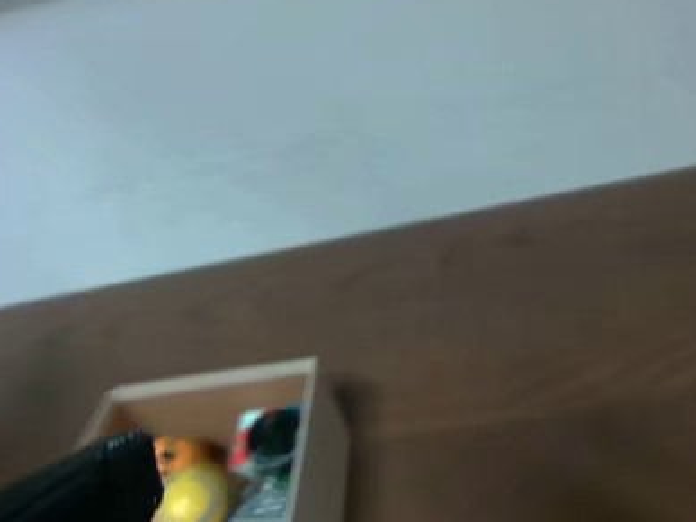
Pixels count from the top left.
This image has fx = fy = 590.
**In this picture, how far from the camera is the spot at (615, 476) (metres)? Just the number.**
0.427

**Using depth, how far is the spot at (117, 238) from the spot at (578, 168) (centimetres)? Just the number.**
61.7

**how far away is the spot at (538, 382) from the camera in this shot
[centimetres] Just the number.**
52.2

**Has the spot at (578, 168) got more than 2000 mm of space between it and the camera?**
No.

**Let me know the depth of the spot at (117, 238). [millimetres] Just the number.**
824

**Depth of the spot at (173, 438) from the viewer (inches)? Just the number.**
20.6

